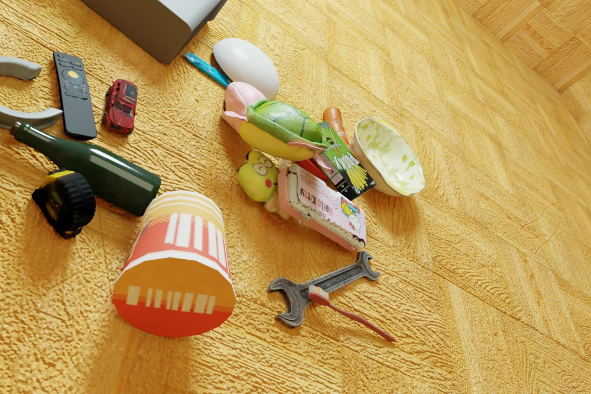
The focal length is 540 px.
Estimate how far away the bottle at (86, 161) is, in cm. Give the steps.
Opposite edges: (11, 127), (153, 198)
Actual size parallel to the image plane: about 18.5 cm
Apparent size = sqrt((153 - 11)^2 + (198 - 127)^2) = 159 px
Distance = focal length * actual size / apparent size = 540 * 18.5 / 159 = 62.8 cm
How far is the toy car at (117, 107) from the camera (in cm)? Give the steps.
Opposite edges: (124, 79), (116, 132)
Actual size parallel to the image plane: about 7.3 cm
Apparent size = sqrt((124 - 116)^2 + (132 - 79)^2) = 54 px
Distance = focal length * actual size / apparent size = 540 * 7.3 / 54 = 73.0 cm
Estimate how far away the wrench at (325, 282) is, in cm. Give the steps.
Opposite edges: (268, 291), (372, 257)
Actual size parallel to the image plane: about 16.5 cm
Apparent size = sqrt((372 - 268)^2 + (291 - 257)^2) = 109 px
Distance = focal length * actual size / apparent size = 540 * 16.5 / 109 = 81.7 cm
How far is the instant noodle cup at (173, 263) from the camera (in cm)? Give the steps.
Opposite edges: (175, 190), (175, 336)
Actual size parallel to the image plane: about 16.2 cm
Apparent size = 336 - 190 = 146 px
Distance = focal length * actual size / apparent size = 540 * 16.2 / 146 = 59.9 cm
